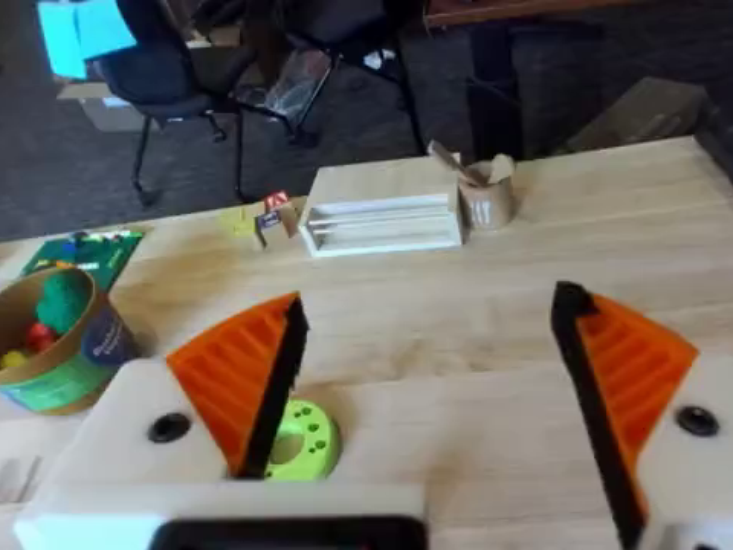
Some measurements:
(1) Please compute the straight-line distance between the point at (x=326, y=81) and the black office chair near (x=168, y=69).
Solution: 107.5 cm
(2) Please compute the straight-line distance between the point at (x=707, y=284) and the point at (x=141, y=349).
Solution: 60.7 cm
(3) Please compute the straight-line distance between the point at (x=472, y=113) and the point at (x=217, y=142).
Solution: 157.5 cm
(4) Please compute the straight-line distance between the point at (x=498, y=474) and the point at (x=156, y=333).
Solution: 42.4 cm
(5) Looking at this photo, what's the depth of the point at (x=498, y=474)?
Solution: 44.9 cm
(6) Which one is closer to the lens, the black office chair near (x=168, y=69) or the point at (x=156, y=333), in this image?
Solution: the point at (x=156, y=333)
